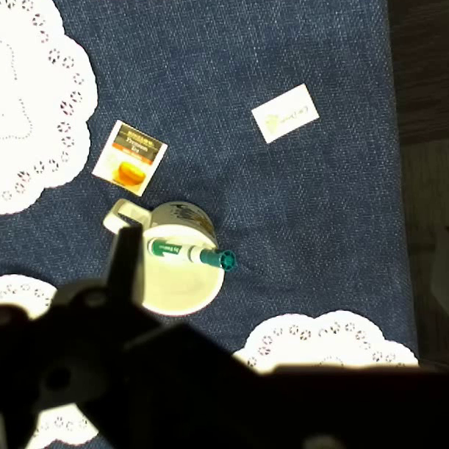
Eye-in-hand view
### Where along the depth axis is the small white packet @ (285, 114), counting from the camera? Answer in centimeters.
I'd say 54.7 cm.

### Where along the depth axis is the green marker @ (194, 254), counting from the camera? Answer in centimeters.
I'd say 50.7 cm.

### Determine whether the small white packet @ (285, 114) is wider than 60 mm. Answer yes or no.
no

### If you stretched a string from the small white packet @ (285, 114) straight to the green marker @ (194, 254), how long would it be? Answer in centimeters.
Close to 17.0 cm.

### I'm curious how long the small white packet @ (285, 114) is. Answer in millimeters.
Estimated 59 mm.

